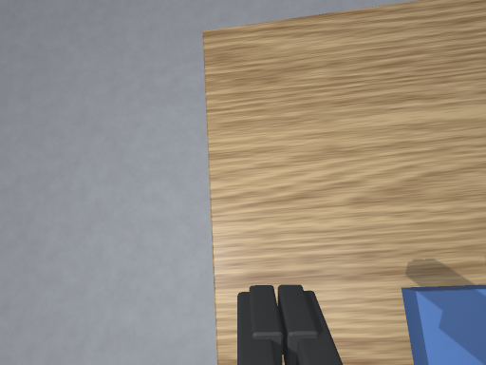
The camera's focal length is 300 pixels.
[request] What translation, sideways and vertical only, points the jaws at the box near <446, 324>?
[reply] right: 7.0 inches, then down: 5.5 inches
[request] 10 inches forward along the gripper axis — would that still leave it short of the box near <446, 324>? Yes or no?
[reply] no
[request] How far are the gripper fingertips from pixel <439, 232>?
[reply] 12.4 inches
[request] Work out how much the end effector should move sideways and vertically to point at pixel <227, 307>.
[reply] left: 0.9 inches, then down: 6.5 inches
